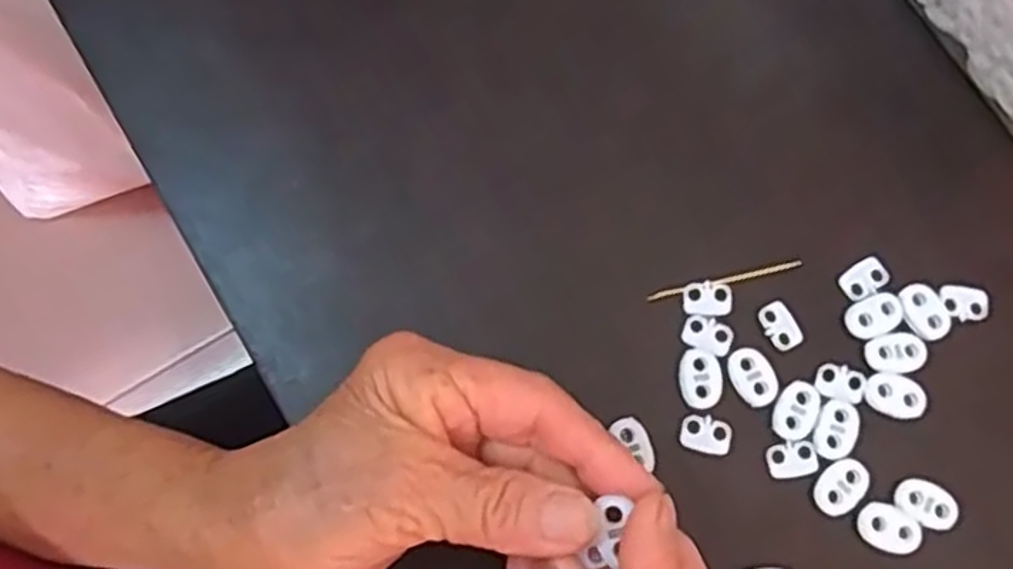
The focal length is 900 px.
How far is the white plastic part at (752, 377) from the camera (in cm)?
33.9
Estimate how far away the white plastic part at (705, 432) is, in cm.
33.5
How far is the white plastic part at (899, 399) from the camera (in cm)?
33.7
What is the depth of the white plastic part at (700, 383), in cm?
33.9
